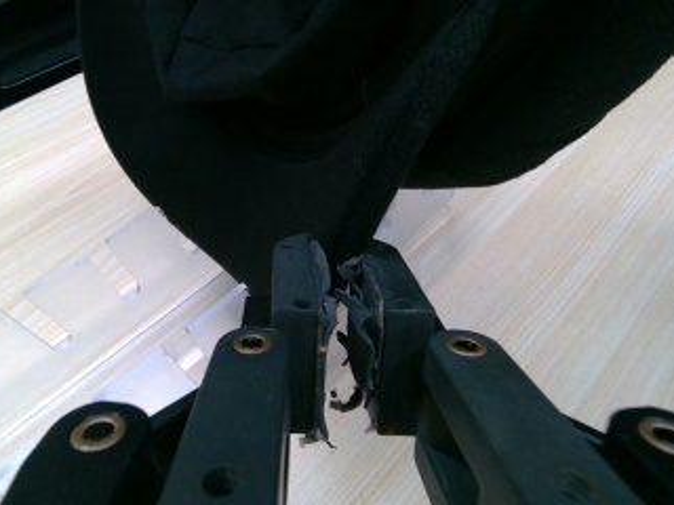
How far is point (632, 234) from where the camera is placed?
0.279 metres

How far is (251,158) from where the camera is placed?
0.550 feet

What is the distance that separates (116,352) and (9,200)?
17.7 centimetres

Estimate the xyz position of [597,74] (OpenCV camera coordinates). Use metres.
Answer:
(0.049, -0.034, 0.091)

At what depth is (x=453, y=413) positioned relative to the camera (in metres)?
0.065

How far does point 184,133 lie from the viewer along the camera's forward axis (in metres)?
0.183

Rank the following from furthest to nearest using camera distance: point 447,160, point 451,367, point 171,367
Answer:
point 171,367
point 447,160
point 451,367

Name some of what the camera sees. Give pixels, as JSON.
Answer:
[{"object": "clear plastic rack", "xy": [45, 325]}]

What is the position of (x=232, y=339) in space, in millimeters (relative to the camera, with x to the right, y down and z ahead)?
(-17, 14, 73)

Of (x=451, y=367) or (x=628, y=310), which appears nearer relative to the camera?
(x=451, y=367)

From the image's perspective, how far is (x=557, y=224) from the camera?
0.286 metres

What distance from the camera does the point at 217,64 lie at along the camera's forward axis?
125mm

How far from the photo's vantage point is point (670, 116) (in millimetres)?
350

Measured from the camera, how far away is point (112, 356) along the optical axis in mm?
225

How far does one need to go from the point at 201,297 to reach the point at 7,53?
1024mm

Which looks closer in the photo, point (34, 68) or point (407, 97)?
point (407, 97)

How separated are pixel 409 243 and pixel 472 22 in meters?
0.195

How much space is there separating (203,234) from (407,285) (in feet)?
0.414
